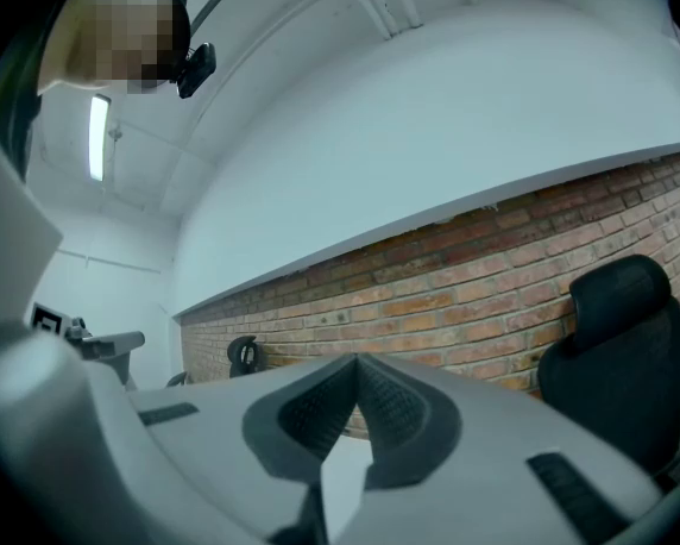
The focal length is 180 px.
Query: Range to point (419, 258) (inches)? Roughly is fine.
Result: about 22 in
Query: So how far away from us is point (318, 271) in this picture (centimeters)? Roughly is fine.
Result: about 79 cm
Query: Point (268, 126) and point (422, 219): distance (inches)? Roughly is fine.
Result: about 56 in
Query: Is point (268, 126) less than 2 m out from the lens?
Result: yes
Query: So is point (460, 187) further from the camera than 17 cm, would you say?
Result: yes
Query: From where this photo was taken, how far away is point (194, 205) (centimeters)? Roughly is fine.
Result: about 211 cm
